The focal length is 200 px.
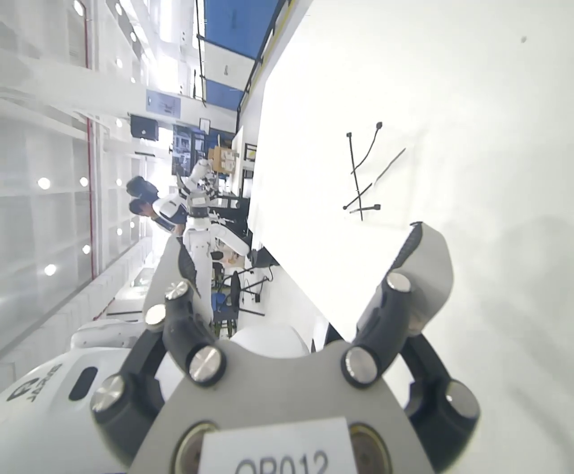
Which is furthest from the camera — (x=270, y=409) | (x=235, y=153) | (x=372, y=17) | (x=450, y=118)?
(x=235, y=153)

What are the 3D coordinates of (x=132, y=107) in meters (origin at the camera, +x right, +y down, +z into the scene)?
(-2.769, -1.893, 3.284)

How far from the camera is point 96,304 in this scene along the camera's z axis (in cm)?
369.8

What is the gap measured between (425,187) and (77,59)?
5.38 m

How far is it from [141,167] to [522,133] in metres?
5.68

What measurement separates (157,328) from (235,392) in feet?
0.14

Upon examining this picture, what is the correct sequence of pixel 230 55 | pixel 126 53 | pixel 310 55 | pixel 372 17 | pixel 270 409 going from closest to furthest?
pixel 270 409 → pixel 372 17 → pixel 310 55 → pixel 230 55 → pixel 126 53

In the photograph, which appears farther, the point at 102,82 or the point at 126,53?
the point at 126,53

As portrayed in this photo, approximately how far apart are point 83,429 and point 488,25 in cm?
68.8

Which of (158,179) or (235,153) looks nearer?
(235,153)

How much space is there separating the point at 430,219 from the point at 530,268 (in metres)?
0.07

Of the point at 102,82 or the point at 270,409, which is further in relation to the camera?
the point at 102,82

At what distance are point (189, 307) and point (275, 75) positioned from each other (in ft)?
2.50

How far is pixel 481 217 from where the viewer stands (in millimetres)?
138

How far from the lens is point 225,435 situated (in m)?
0.04

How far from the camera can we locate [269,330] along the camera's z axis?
55.6 centimetres

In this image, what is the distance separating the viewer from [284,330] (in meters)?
0.57

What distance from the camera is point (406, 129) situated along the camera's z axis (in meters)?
0.20

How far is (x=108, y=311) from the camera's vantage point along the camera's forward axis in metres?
3.99

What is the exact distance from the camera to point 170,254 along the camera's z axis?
0.10 m

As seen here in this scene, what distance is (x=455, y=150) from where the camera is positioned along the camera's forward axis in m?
0.16

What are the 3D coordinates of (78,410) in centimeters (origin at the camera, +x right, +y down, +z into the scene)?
(-36.9, 31.1, 32.4)

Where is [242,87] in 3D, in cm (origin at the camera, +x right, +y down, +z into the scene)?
(-102.9, -235.2, 347.3)
